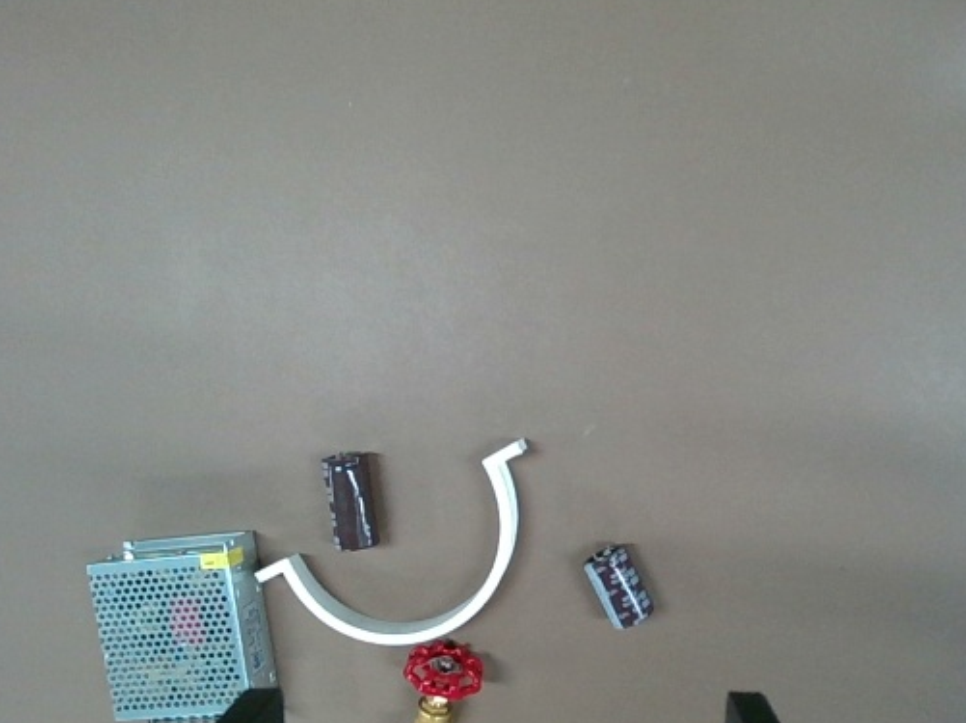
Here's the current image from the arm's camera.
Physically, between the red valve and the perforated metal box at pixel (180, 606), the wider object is the perforated metal box.
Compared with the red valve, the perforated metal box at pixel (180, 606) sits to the left in the photo.
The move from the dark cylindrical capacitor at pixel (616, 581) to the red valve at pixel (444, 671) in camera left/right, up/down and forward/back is 10.8 centimetres to the left, 5.9 centimetres down and 0.9 centimetres forward.
